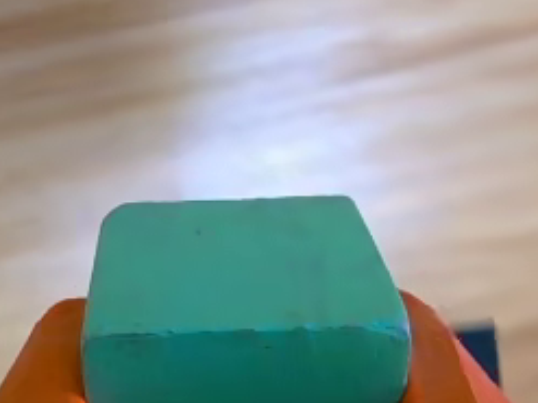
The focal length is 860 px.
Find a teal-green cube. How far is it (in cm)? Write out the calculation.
Position in the image: (247, 323)
Endpoints: (86, 379), (408, 366)
Apparent size = √((408 - 86)² + (379 - 366)²) = 322 px
Real size ≈ 4.2 cm
Distance from the camera = focal length × real size / apparent size = 860 × 4.2 / 322 = 11.2 cm
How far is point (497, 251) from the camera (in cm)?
26.9
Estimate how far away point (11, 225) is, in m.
0.250
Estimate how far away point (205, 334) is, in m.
0.109
